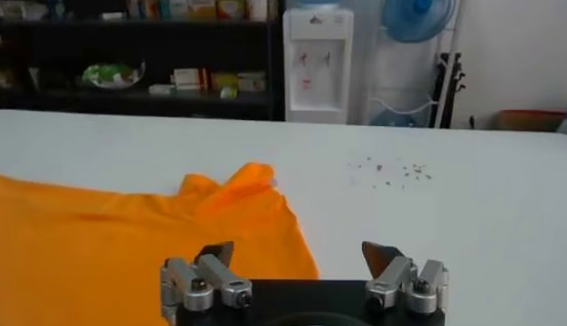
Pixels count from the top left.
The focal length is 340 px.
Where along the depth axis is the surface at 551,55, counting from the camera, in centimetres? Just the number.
170.6
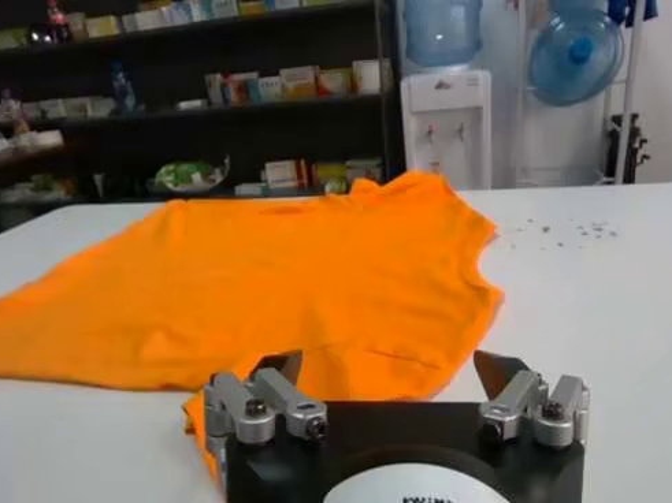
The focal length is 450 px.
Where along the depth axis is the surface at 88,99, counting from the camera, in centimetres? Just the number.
216.0
